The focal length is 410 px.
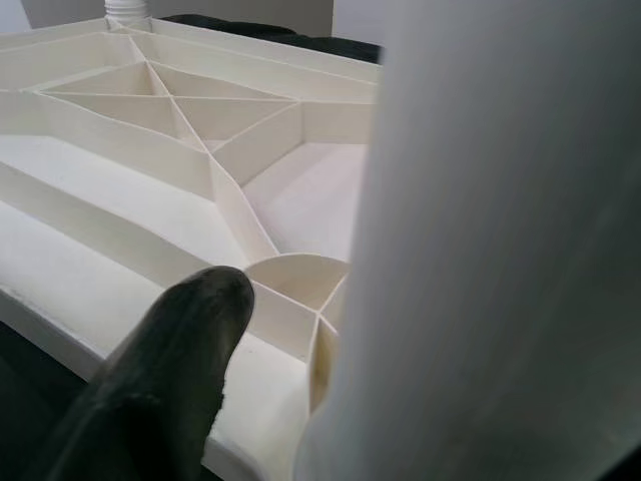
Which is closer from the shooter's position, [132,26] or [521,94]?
[521,94]

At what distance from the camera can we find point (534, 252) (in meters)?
0.069

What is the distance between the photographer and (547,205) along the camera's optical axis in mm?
67

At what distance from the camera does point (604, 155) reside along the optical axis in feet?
0.202

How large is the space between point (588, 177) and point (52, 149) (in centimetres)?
26.8

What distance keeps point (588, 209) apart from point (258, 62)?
313mm

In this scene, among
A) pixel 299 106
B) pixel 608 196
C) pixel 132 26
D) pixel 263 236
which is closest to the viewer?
pixel 608 196

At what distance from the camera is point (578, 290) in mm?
67

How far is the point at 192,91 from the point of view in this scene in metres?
0.304

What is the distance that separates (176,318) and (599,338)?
0.072m

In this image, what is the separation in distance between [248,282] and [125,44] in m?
0.383

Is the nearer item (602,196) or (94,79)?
(602,196)

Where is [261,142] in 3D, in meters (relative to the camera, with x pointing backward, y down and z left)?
(-0.239, -0.057, 0.035)

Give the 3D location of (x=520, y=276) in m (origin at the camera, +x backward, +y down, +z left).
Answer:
(-0.070, 0.007, -0.035)

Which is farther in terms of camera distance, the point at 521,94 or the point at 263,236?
the point at 263,236

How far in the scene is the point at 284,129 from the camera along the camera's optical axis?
0.252 metres

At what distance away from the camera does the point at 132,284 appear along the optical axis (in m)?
0.199

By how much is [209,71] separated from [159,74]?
0.047 m

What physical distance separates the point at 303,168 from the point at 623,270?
0.189 m

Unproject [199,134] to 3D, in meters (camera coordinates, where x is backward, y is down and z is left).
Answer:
(-0.259, -0.067, 0.078)

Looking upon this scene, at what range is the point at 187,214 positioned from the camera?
0.194m

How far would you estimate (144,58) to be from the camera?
0.359 meters

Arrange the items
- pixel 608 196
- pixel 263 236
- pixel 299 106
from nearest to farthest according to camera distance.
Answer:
pixel 608 196 → pixel 263 236 → pixel 299 106
